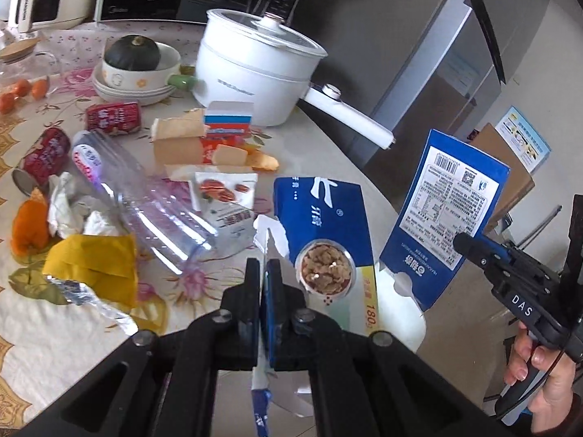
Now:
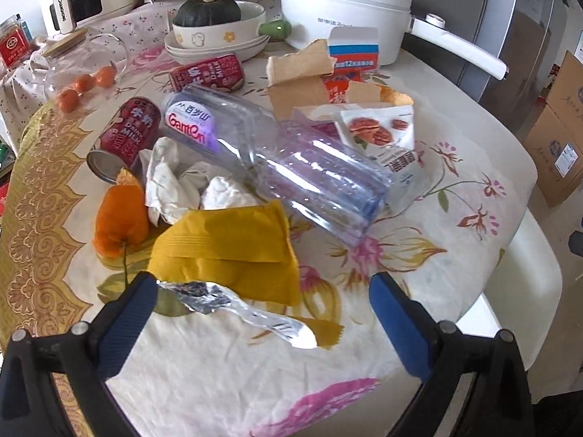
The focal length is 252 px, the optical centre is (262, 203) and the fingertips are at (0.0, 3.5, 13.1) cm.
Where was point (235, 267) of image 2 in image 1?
[97, 275]
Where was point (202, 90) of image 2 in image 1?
[101, 137]
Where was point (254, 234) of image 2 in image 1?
[111, 256]
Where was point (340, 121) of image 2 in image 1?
[193, 180]
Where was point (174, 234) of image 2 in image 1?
[62, 246]
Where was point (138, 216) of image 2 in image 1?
[41, 228]
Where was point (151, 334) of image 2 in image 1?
[42, 315]
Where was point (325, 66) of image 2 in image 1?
[199, 131]
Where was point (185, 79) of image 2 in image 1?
[95, 119]
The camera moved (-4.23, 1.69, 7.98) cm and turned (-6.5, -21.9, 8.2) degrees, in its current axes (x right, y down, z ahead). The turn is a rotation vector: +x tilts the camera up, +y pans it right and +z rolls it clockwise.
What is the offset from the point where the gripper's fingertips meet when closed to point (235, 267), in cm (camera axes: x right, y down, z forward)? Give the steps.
In image 1: (97, 275)
Lens distortion: too large to triangulate
Estimated depth ≈ 14.3 cm
Right of the camera = (x - centre x) · depth / focal length = (235 - 262) · 14.3 / 252 = -1.5 cm
Down from the camera = (y - centre y) · depth / focal length = (267 - 203) · 14.3 / 252 = 3.6 cm
Offset = (right, down, depth) - fingertips = (-1.5, 3.6, 14.3) - (0.0, 3.5, 13.1) = (-1.5, 0.1, 1.2) cm
Between the fingers? maybe
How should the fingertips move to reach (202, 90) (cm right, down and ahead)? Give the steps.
In image 1: (101, 137)
Lens distortion: too large to triangulate
Estimated depth ≈ 21.0 cm
Right of the camera ≈ -5.5 cm
Down from the camera ≈ -10.5 cm
Offset = (right, down, depth) - fingertips = (-5.5, -10.5, 21.0) - (0.0, 3.5, 13.1) = (-5.5, -14.0, 7.9) cm
Between the fingers? no
